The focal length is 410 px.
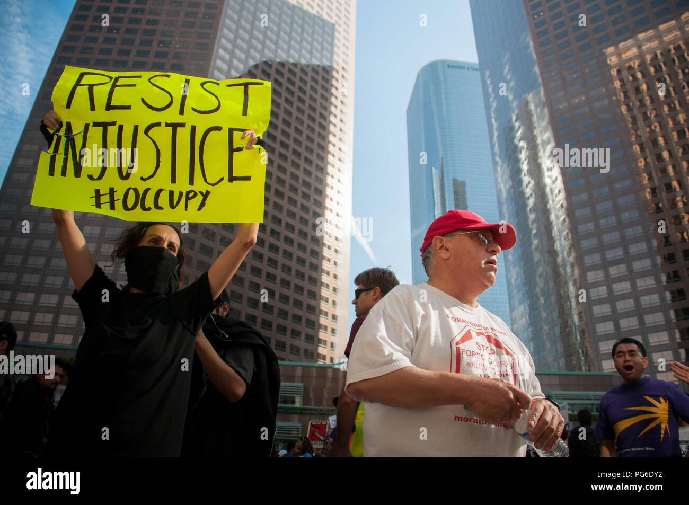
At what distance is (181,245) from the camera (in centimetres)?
272

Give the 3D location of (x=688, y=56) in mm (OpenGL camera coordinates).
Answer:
(64710, 36863, -77625)

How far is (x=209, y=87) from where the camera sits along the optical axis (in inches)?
113

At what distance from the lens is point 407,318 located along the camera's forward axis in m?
1.88

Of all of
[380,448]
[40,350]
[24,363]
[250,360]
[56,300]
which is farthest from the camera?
[56,300]

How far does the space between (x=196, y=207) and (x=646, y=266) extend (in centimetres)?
9404

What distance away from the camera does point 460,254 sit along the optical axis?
2309 millimetres

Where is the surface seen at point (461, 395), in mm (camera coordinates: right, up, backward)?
(437, -535, -1543)

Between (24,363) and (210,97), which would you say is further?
(210,97)

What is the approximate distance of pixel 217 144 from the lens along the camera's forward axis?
265 cm

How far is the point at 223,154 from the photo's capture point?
263 cm

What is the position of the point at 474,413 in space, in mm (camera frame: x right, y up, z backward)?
(488, -602, -1549)

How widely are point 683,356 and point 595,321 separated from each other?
14.0 m

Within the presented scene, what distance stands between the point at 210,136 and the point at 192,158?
0.19 m

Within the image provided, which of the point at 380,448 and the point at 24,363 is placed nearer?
the point at 380,448

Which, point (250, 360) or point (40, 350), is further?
point (40, 350)

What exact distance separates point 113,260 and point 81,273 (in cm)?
22

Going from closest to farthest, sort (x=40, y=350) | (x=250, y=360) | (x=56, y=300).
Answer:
(x=250, y=360)
(x=40, y=350)
(x=56, y=300)

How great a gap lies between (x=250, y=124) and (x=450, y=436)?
2182 millimetres

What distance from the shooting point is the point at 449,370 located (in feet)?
5.93

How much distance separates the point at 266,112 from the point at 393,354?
1.91m

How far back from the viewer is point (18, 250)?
7200cm

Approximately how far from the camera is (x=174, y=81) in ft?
9.41
